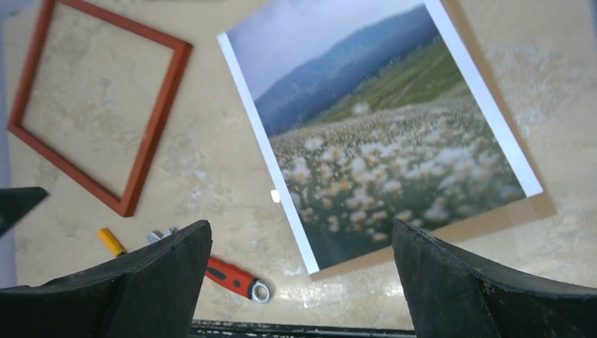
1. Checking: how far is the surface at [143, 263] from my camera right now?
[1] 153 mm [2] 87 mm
2
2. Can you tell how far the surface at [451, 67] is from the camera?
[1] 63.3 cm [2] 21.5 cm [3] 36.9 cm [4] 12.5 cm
3
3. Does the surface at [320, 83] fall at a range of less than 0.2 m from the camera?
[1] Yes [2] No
2
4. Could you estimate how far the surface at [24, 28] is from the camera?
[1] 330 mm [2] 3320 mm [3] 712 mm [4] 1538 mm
3
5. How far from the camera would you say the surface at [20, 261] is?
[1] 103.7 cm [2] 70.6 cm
2
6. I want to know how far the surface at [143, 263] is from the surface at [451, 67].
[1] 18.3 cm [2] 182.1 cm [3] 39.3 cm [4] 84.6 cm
3
